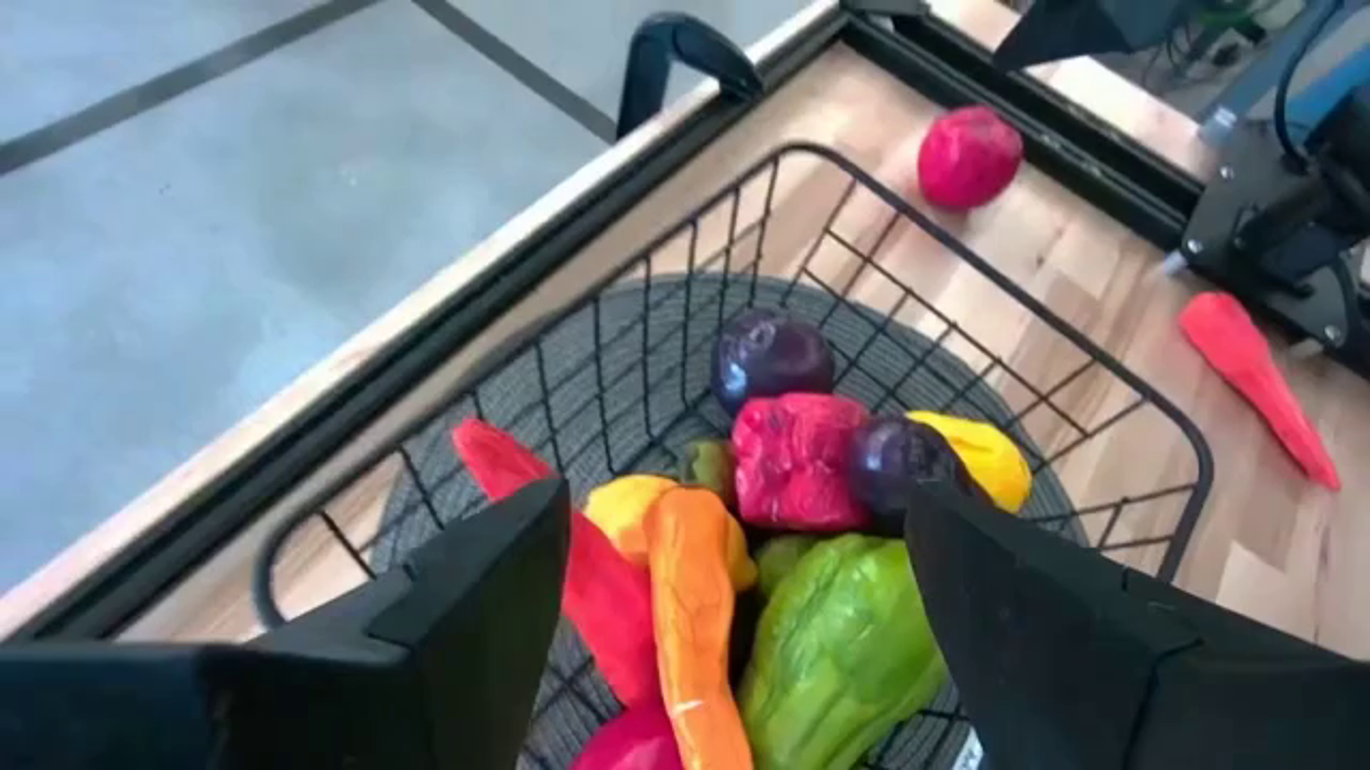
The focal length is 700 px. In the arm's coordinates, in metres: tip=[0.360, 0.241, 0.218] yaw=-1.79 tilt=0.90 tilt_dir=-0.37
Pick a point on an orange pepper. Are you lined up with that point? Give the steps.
Orange pepper: at (696, 544)
Spot straight below the gripper: (632, 681)
Error right in the image ≈ 0.019 m
Error up in the image ≈ 0.044 m
Image right, in the arm's axes = (cos(yaw), sin(yaw)) = (cos(-1.79), sin(-1.79)) = (-0.217, -0.976)
Image up, in the arm's axes = (-sin(yaw), cos(yaw)) = (0.976, -0.217)
Move = error right * image right + error up * image up = 0.019 * (-0.217, -0.976) + 0.044 * (0.976, -0.217) = (0.039, -0.028) m
Target = tip + move = (0.360, 0.241) + (0.039, -0.028) = (0.399, 0.213) m
Distance to move = sqrt(0.039^2 + (-0.028)^2) = 0.048 m
Lined up (within 0.02 m)? 0.048 >= 0.02, so no
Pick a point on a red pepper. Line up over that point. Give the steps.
Red pepper: at (606, 589)
Spot straight below the gripper: (632, 681)
Error right in the image ≈ -0.013 m
Error up in the image ≈ 0.030 m
Image right, in the arm's axes = (cos(yaw), sin(yaw)) = (cos(-1.79), sin(-1.79)) = (-0.217, -0.976)
Image up, in the arm's axes = (-sin(yaw), cos(yaw)) = (0.976, -0.217)
Move = error right * image right + error up * image up = -0.013 * (-0.217, -0.976) + 0.030 * (0.976, -0.217) = (0.032, 0.006) m
Target = tip + move = (0.360, 0.241) + (0.032, 0.006) = (0.392, 0.247) m
Distance to move = sqrt(0.032^2 + 0.006^2) = 0.033 m
Already lined up (within 0.02 m)? 0.033 >= 0.02, so no
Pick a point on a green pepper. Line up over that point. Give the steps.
Green pepper: at (844, 674)
Spot straight below the gripper: (632, 681)
Error right in the image ≈ 0.070 m
Error up in the image ≈ -0.001 m
Image right, in the arm's axes = (cos(yaw), sin(yaw)) = (cos(-1.79), sin(-1.79)) = (-0.217, -0.976)
Image up, in the arm's axes = (-sin(yaw), cos(yaw)) = (0.976, -0.217)
Move = error right * image right + error up * image up = 0.070 * (-0.217, -0.976) + (-0.001) * (0.976, -0.217) = (-0.016, -0.068) m
Target = tip + move = (0.360, 0.241) + (-0.016, -0.068) = (0.344, 0.173) m
Distance to move = sqrt((-0.016)^2 + (-0.068)^2) = 0.070 m
Already lined up (within 0.02 m)? 0.070 >= 0.02, so no
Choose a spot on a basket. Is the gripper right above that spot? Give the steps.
Basket: at (630, 398)
Spot straight below the gripper: (632, 681)
Error right in the image ≈ -0.001 m
Error up in the image ≈ 0.149 m
Image right, in the arm's axes = (cos(yaw), sin(yaw)) = (cos(-1.79), sin(-1.79)) = (-0.217, -0.976)
Image up, in the arm's axes = (-sin(yaw), cos(yaw)) = (0.976, -0.217)
Move = error right * image right + error up * image up = -0.001 * (-0.217, -0.976) + 0.149 * (0.976, -0.217) = (0.146, -0.031) m
Target = tip + move = (0.360, 0.241) + (0.146, -0.031) = (0.506, 0.210) m
Distance to move = sqrt(0.146^2 + (-0.031)^2) = 0.149 m
Lined up (within 0.02 m)? 0.149 >= 0.02, so no
